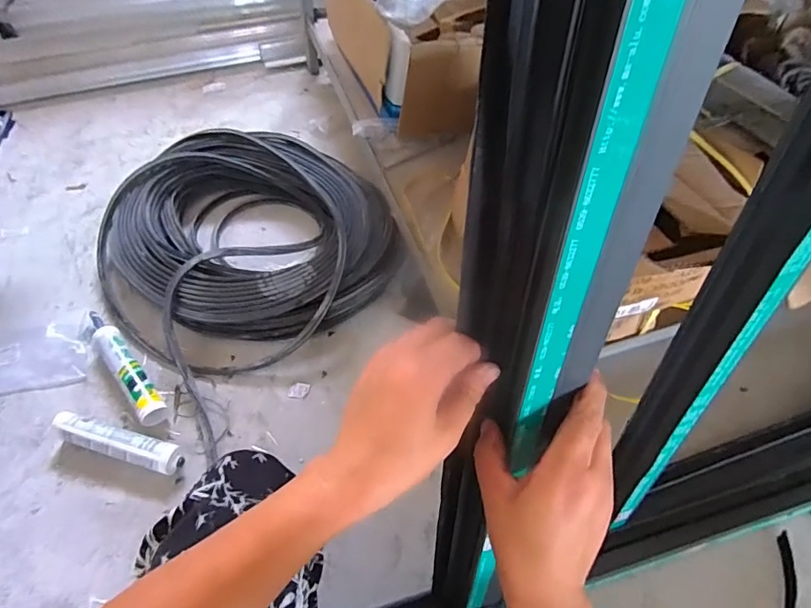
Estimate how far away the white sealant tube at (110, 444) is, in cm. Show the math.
Edge pixels: (53, 422), (183, 464)
Real size: about 23.5 cm
Size in pixels = sqrt((183 - 53)^2 + (464 - 422)^2) = 137 px
Focal length: about 490 px
Depth = focal length * real size / size in pixels = 490 * 23.5 / 137 = 84.1 cm
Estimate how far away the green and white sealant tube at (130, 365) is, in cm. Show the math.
Edge pixels: (90, 312), (160, 425)
Real size: about 24.7 cm
Size in pixels = sqrt((160 - 90)^2 + (425 - 312)^2) = 133 px
Depth = focal length * real size / size in pixels = 490 * 24.7 / 133 = 91.0 cm
